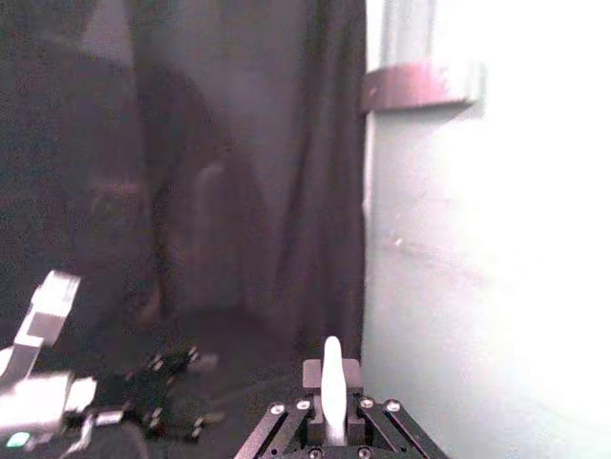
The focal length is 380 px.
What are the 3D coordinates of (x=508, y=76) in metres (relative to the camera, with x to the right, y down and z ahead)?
(0.358, -0.269, 0.655)

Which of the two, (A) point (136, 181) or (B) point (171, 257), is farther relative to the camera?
(B) point (171, 257)

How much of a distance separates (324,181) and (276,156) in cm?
12.8

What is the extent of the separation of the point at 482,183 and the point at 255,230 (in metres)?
0.50

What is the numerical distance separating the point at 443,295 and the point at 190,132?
0.64 meters

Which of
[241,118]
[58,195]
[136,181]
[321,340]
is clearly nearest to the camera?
[58,195]

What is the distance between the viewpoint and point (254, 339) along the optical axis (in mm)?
762

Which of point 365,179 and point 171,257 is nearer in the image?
point 171,257

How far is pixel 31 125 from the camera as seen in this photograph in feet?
2.15

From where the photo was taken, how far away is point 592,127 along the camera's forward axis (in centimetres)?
56.8

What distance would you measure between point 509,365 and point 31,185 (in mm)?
940

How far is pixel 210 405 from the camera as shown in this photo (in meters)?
0.56

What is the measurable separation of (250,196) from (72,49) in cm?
43.5

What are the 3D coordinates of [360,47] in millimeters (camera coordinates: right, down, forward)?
(127, -420, 859)

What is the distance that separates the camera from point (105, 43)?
2.261 ft

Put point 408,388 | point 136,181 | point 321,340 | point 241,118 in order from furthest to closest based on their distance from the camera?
point 321,340, point 408,388, point 241,118, point 136,181

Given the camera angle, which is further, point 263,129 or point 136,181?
point 263,129

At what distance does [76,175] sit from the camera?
0.70 metres

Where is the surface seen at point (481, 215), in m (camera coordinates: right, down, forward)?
(0.338, -0.028, 0.717)

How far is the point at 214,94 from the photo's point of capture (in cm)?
79.6

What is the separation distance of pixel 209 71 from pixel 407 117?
43.5cm

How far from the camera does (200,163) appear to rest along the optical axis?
81.7cm

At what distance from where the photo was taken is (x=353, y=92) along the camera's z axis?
0.87 meters
